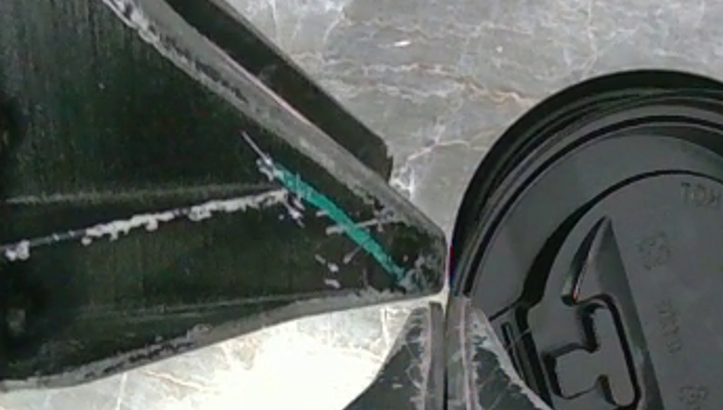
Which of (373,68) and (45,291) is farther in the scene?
(373,68)

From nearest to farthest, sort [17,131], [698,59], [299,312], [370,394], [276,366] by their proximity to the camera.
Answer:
[370,394] < [17,131] < [299,312] < [698,59] < [276,366]

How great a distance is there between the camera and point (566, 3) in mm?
262

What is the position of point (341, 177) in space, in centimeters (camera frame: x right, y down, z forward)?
(-0.3, -0.5, 15.6)

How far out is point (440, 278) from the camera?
171 millimetres

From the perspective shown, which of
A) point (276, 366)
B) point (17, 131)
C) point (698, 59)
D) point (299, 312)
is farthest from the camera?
point (276, 366)

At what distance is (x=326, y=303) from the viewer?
0.542 ft

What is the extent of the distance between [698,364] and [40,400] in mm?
210

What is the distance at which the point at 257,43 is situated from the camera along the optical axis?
0.652ft

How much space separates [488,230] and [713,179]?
4.2cm

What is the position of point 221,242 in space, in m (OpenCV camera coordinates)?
(-0.023, 0.006, 0.155)

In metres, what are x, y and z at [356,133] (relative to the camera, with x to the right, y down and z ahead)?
(-0.001, -0.016, 0.213)

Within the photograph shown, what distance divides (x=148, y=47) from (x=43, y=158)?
0.023 meters

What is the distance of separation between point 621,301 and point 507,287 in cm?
2.0

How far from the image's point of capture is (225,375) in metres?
0.272

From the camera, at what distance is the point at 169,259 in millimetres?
154

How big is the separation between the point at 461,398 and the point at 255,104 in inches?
2.53

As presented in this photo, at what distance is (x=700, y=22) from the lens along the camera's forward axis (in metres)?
0.247

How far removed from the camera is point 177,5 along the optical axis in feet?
0.625

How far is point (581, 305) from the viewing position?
0.507 feet

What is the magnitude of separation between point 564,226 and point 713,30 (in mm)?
123

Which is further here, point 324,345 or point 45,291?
point 324,345
